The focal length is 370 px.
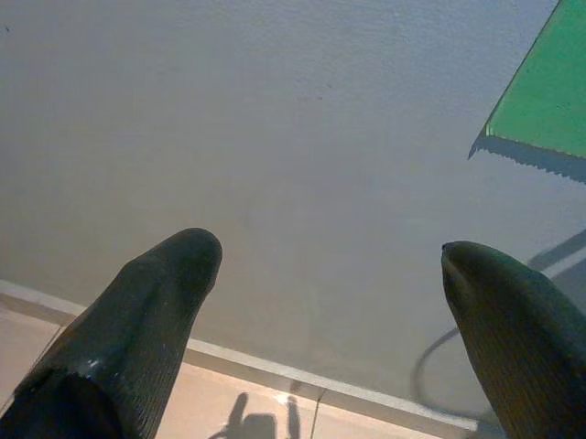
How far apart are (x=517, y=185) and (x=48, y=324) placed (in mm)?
812

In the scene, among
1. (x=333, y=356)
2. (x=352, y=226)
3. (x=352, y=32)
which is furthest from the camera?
(x=333, y=356)

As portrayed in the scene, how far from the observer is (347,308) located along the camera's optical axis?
48.8cm

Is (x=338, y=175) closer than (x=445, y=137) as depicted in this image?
No

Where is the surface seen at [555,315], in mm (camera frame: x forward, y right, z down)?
(65, 45, 17)

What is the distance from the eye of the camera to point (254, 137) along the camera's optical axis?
1.035 ft

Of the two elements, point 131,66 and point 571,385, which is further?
point 131,66

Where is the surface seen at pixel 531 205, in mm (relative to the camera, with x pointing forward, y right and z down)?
(298, 190, -11)

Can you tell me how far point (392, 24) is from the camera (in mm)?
226

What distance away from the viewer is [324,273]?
44.0cm

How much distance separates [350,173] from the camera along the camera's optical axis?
1.050 feet

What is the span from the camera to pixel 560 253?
32.8 centimetres

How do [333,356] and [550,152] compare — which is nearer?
[550,152]

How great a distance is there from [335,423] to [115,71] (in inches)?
24.87

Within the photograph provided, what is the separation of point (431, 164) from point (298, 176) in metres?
0.114

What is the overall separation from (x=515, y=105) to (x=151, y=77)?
26.4 cm

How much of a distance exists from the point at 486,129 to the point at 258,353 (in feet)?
1.955

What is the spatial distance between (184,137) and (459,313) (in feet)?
0.965

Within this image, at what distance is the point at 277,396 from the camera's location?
67.5 centimetres

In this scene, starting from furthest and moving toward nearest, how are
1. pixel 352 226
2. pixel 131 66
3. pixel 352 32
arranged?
pixel 352 226, pixel 131 66, pixel 352 32

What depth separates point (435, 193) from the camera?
12.38 inches

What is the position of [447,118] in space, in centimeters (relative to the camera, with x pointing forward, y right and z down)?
(26.2, 10.6, -7.1)

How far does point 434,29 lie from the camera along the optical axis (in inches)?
8.73
